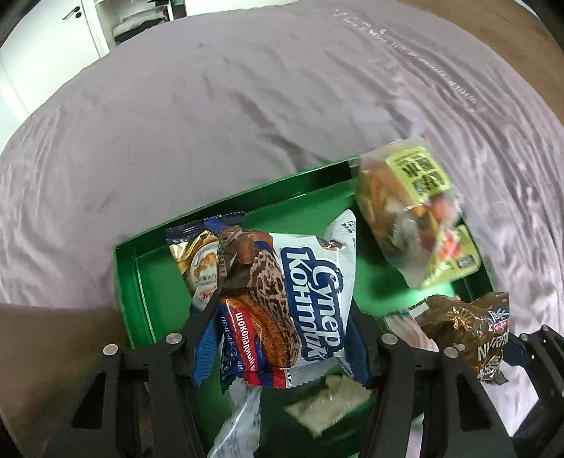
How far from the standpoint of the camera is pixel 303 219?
0.19 m

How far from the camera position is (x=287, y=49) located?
0.30 meters

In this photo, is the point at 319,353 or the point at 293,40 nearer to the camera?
the point at 319,353

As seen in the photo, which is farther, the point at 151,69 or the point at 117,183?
the point at 151,69

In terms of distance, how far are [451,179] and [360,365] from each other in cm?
22.7

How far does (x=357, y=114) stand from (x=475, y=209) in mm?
174

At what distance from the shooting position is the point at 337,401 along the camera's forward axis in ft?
0.38

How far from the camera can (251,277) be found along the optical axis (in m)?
0.09

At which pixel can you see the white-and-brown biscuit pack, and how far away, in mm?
(297, 289), 83 mm

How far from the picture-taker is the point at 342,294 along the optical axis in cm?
8.4

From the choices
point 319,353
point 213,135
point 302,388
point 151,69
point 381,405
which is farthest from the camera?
point 151,69

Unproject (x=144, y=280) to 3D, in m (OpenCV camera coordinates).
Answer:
(-0.119, 0.044, 0.166)

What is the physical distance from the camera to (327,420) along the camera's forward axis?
111 mm

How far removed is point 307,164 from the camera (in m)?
0.20

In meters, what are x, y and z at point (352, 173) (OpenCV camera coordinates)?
(0.057, -0.045, 0.174)

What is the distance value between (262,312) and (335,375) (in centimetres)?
10.4

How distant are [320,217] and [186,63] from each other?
0.35 meters

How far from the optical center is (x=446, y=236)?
0.451ft
